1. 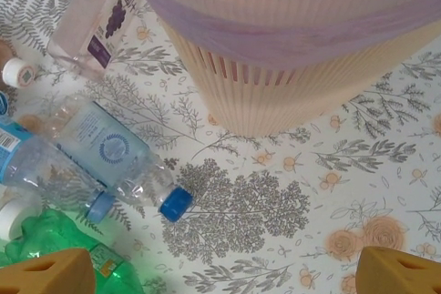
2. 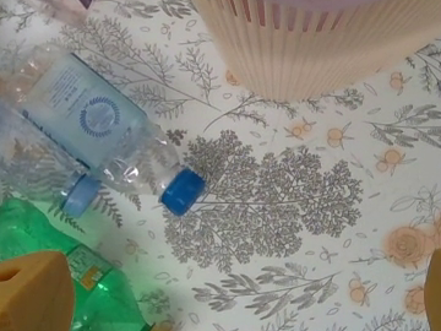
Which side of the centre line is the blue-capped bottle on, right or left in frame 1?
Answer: left
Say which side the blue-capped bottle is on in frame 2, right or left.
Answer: left
